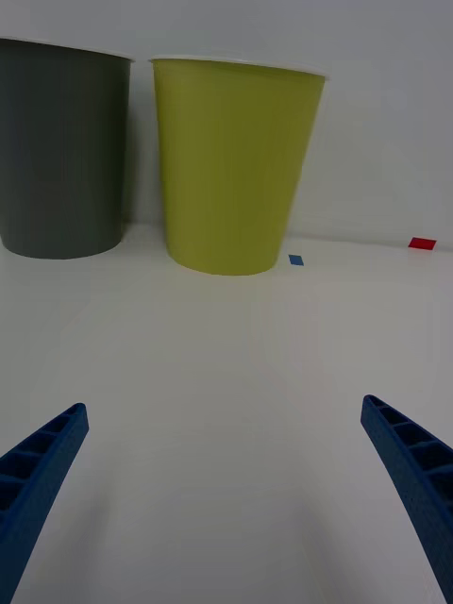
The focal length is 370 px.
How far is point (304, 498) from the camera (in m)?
0.214
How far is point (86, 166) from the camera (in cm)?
42.3
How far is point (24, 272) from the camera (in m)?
0.427
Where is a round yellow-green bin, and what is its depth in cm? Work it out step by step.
Location: (235, 170)
Opposite edges: (220, 275), (239, 63)
Apparent span = √((239 − 220)² + (275 − 63)²) = 213 px
Real span ≈ 22.7 cm
Distance from the camera = focal length × real span / apparent span = 370 × 22.7 / 213 = 39.4 cm
